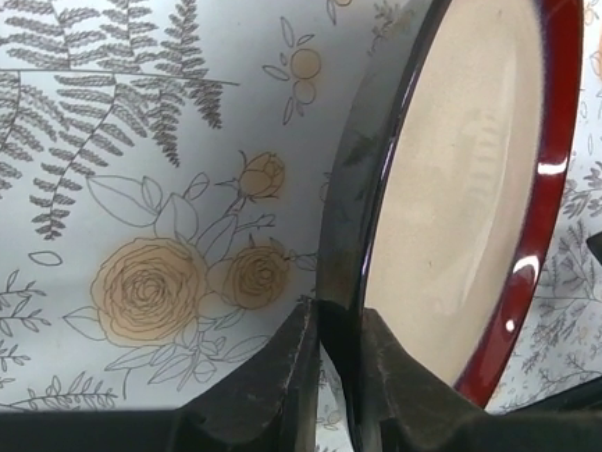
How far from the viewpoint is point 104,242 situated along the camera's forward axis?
0.181 metres

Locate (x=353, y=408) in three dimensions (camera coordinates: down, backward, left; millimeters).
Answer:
(44, -128, -13)

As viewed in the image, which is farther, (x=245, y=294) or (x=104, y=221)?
(x=245, y=294)

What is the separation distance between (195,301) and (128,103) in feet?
0.240

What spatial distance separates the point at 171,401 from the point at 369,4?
16.9 centimetres

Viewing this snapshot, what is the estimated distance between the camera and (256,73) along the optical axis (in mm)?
194

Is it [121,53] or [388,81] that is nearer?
[388,81]

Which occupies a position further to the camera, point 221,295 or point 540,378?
point 540,378

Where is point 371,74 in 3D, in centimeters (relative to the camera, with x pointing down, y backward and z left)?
(-3.8, -14.0, -1.8)

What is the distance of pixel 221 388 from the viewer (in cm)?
9.0

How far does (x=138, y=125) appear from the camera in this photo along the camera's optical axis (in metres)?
0.178

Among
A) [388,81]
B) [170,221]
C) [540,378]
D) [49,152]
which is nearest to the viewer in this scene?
[388,81]

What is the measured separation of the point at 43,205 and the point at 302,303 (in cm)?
8.5

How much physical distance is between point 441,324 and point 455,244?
0.037m

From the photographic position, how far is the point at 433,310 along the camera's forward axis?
0.233 m

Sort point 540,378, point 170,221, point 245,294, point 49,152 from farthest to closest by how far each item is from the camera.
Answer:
point 540,378 > point 245,294 > point 170,221 > point 49,152

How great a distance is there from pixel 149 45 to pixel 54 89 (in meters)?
0.031

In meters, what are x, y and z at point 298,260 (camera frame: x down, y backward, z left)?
(0.014, -0.224, 0.001)

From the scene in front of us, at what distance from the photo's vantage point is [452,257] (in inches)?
9.33

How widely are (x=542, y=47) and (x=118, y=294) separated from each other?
7.65 inches

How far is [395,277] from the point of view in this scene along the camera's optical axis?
0.660ft

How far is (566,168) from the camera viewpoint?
0.868 feet

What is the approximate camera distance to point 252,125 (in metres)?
0.198
